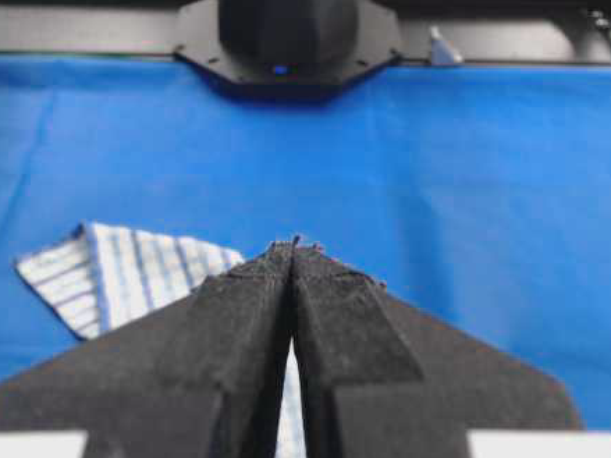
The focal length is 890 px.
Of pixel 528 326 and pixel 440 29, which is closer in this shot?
pixel 528 326

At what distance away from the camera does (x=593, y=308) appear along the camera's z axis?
122 millimetres

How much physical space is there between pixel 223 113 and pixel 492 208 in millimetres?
243

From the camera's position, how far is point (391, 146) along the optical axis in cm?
72.7

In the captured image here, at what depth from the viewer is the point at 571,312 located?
0.394 ft

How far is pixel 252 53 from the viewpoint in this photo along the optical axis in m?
0.80

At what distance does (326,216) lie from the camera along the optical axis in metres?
0.66

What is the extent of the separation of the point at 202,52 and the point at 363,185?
0.23 m

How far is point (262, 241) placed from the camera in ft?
2.06

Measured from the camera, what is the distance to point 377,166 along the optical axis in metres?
0.71

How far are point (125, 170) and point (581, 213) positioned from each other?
351 millimetres

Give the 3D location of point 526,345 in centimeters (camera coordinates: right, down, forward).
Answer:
(3.3, 1.8, 13.4)

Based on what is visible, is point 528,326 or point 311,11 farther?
point 311,11

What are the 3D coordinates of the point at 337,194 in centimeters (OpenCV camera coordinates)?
(2.5, -2.7, 68.2)

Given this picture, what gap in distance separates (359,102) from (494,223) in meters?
0.18

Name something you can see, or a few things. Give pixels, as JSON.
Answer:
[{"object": "towel", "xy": [117, 277]}]

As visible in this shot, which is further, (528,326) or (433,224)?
(433,224)

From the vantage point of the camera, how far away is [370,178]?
69.6 cm
